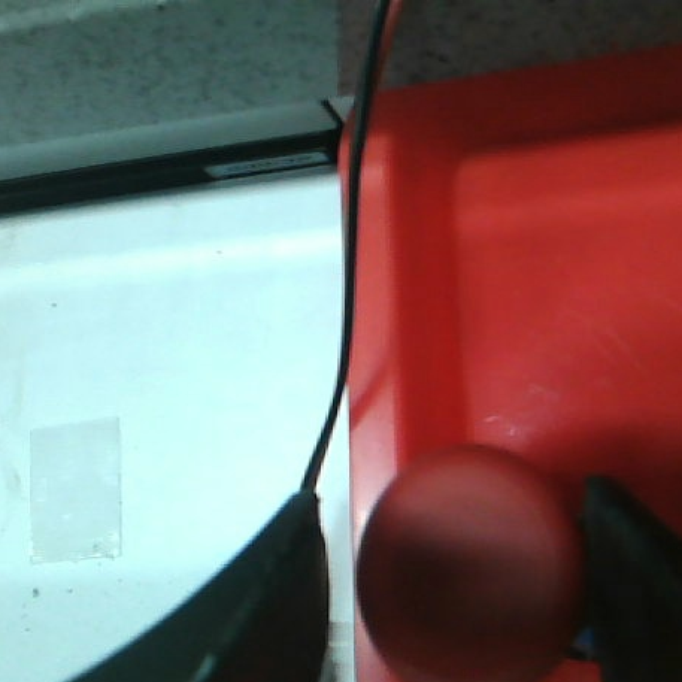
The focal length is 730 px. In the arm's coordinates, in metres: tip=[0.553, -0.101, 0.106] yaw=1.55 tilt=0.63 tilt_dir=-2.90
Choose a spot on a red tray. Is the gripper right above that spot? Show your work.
Red tray: pixel (645, 267)
Where the gripper would land: (464, 542)
Gap right in the picture: about 0.038 m
Gap up in the picture: about 0.069 m
Picture right, in the arm's axes = (cos(yaw), sin(yaw)) = (cos(1.55), sin(1.55)) = (0.021, 1.000)
Picture up, in the arm's axes = (-sin(yaw), cos(yaw)) = (-1.000, 0.021)
Move = gap right * picture right + gap up * picture up = 0.038 * (0.021, 1.000) + 0.069 * (-1.000, 0.021) = (-0.068, 0.039) m
Goal = tip + move = (0.553, -0.101) + (-0.068, 0.039) = (0.485, -0.062) m
Distance to move = sqrt((-0.068)^2 + 0.039^2) = 0.078 m
Lined up (within 0.02 m)? 0.078 >= 0.02, so no
